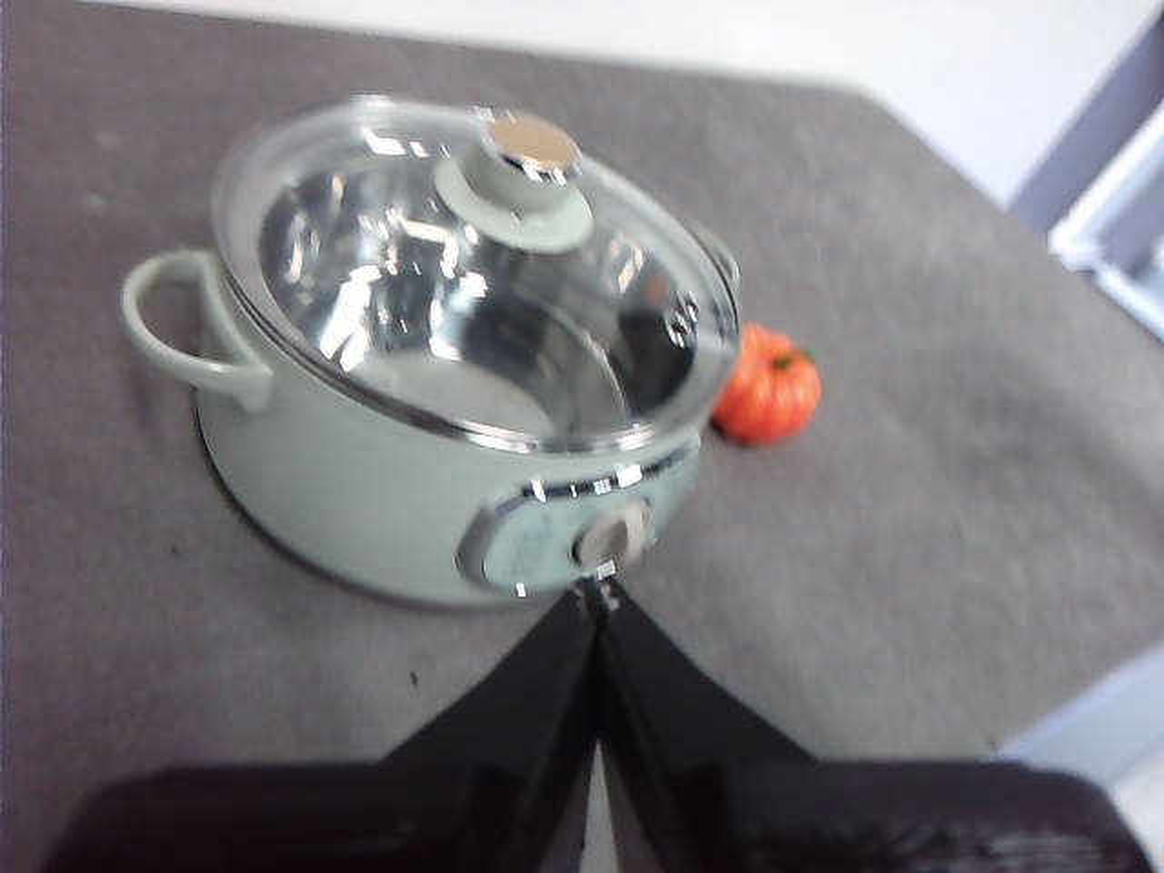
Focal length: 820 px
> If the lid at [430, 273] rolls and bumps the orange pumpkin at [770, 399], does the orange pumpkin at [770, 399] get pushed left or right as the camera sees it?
Right.
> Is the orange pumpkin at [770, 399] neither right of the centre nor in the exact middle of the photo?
No.
